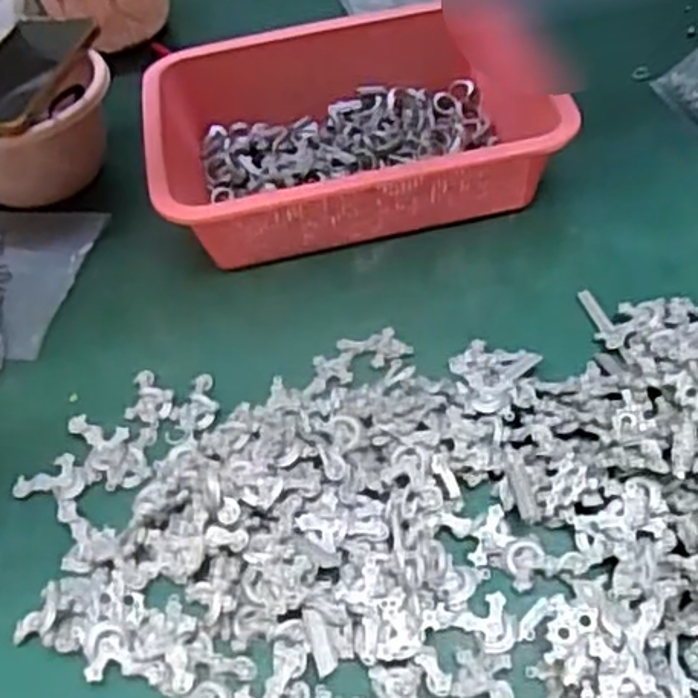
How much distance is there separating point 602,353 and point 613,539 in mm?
147

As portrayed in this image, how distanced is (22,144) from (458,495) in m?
0.422

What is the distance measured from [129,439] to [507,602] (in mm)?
253

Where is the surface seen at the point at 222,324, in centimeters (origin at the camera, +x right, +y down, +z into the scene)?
(-8.8, -1.7, 64.3)

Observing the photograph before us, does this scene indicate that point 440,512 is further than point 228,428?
No

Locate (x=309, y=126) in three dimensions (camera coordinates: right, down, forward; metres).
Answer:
(-0.033, -0.188, 0.775)

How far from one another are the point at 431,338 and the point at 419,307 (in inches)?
1.19

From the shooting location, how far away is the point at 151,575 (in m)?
0.505

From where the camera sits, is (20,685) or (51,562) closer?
(20,685)

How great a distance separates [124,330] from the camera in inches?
25.65

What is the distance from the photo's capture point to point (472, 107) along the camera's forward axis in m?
0.788

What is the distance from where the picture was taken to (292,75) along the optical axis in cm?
78.2

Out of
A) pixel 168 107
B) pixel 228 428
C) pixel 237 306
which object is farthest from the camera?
pixel 168 107

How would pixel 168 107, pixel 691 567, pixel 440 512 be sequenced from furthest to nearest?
pixel 168 107, pixel 440 512, pixel 691 567

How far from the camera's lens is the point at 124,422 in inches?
23.07

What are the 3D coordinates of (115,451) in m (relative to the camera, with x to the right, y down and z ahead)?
(-0.144, 0.063, 0.569)

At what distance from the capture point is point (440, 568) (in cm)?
48.3

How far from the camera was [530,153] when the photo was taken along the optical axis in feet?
2.161

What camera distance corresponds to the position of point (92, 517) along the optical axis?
537 millimetres

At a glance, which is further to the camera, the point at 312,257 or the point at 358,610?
the point at 312,257

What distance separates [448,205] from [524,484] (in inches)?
10.30

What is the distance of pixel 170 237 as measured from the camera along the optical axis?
708 mm

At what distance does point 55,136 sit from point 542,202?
0.375 metres
